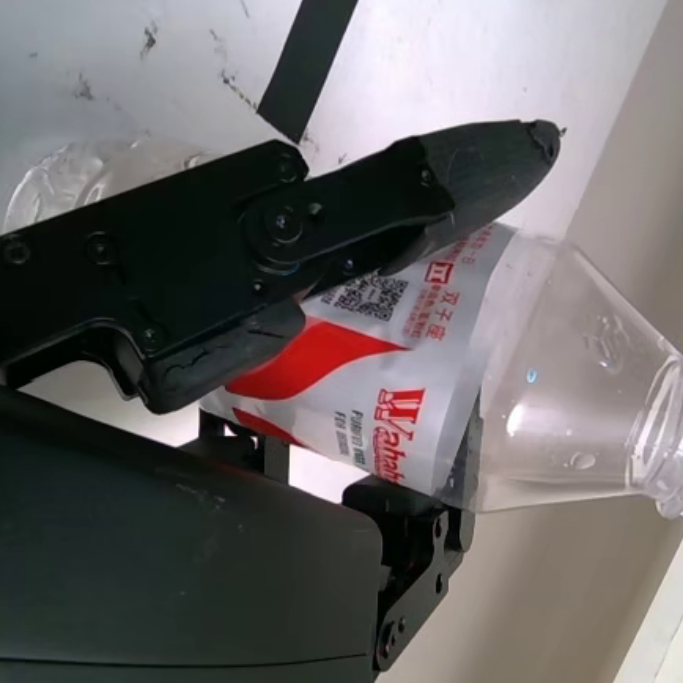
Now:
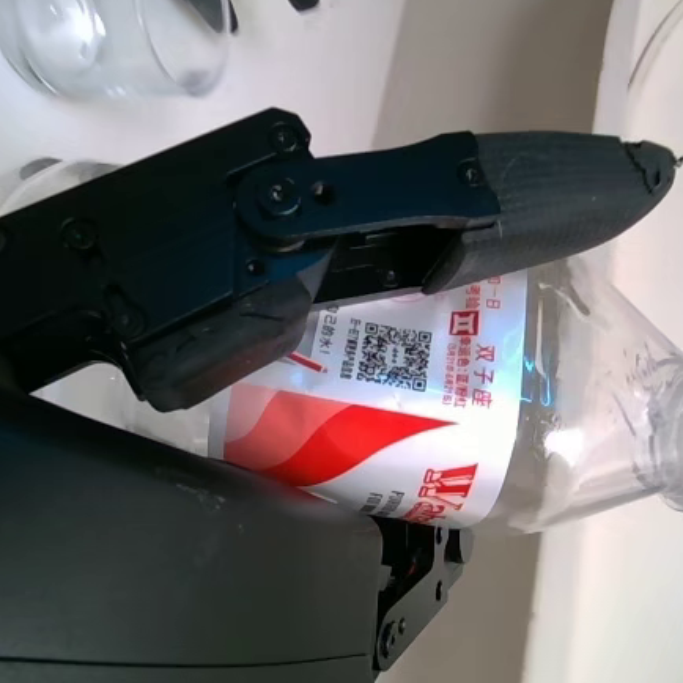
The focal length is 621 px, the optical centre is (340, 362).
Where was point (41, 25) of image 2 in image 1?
out of view
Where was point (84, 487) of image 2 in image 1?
on the gripper
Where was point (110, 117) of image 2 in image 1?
out of view
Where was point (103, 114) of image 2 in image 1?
out of view
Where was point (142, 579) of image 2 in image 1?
on the gripper
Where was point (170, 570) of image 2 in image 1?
on the gripper
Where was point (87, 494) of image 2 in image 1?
on the gripper
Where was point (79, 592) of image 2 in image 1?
on the gripper
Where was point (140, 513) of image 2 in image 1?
on the gripper
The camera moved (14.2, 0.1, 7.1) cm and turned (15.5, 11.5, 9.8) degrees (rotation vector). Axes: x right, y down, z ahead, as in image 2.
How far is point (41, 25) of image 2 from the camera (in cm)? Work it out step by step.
In image 1: out of view, so can't triangulate
Depth ≈ 28.4 cm
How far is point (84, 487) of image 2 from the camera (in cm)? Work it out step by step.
In image 1: it moves with the camera, so can't triangulate
Depth ≈ 5.9 cm
